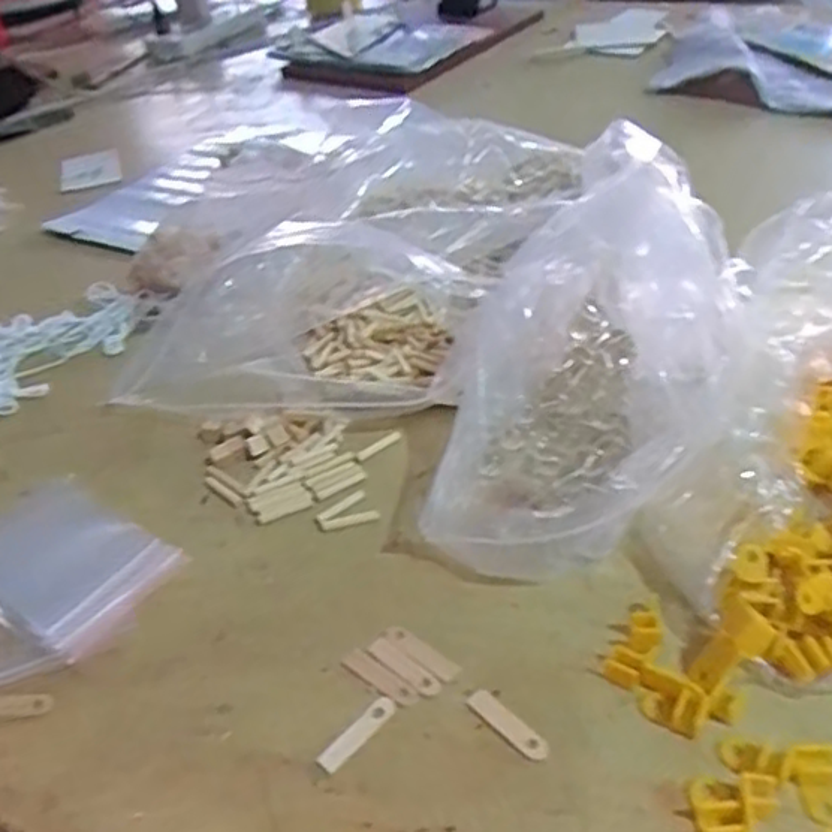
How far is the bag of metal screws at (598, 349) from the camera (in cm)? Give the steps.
Edges: (682, 165), (429, 542)
Actual span ~ 23.7 cm
Span in the image = sqrt((682 - 429)**2 + (542 - 165)**2) = 454 px
Focal length ~ 840 px
Distance from the camera = focal length * actual span / span in the image = 840 * 23.7 / 454 = 43.9 cm
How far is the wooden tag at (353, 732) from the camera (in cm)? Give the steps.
Edges: (322, 769), (391, 699)
Actual span ~ 4.1 cm
Span in the image = sqrt((391 - 322)**2 + (769 - 699)**2) = 98 px
Distance from the camera = focal length * actual span / span in the image = 840 * 4.1 / 98 = 35.1 cm
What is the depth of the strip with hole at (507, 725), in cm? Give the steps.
Edges: (471, 693), (546, 758)
Actual span ~ 4.1 cm
Span in the image = sqrt((546 - 471)**2 + (758 - 693)**2) = 99 px
Distance from the camera = focal length * actual span / span in the image = 840 * 4.1 / 99 = 34.8 cm
